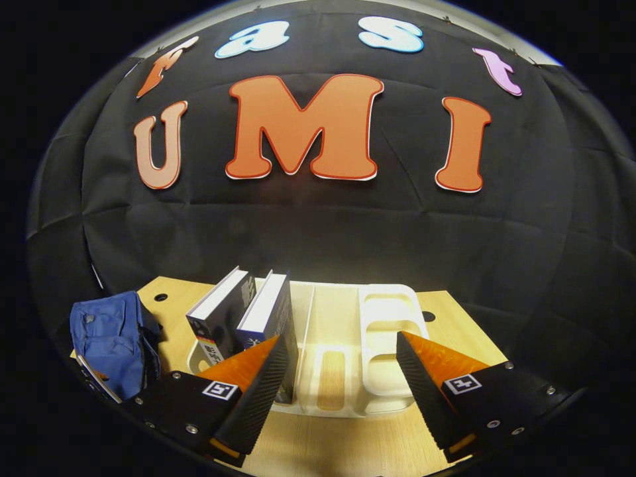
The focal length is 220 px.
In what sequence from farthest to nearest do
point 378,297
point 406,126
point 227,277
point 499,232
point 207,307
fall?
1. point 499,232
2. point 406,126
3. point 378,297
4. point 227,277
5. point 207,307

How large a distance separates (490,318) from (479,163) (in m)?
0.729

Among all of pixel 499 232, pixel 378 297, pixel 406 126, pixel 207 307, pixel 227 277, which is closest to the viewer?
pixel 207 307

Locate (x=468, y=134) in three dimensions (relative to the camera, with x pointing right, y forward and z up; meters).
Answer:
(0.367, 0.372, 0.302)

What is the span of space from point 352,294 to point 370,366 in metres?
0.165

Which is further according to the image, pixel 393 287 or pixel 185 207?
pixel 185 207

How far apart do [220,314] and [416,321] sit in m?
0.274

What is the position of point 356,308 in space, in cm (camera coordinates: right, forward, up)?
(6.8, 36.0, -14.3)

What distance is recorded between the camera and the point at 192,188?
1.623 feet

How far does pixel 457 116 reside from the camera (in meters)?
0.356

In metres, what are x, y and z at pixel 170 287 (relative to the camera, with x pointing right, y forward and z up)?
(-0.530, 0.608, -0.188)

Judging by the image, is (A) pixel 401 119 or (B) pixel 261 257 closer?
(A) pixel 401 119

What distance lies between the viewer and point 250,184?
1.574 feet

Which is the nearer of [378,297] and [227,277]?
[227,277]

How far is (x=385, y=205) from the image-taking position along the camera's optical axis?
48.5cm

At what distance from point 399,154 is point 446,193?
0.166 m

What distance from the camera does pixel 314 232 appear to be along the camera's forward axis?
0.535 m

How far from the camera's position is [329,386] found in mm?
302

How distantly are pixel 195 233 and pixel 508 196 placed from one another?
942mm

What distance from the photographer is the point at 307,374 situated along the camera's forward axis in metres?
0.332

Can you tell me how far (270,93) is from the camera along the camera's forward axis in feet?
1.212

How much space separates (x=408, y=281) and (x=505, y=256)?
38.0cm

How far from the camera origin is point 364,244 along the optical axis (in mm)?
544
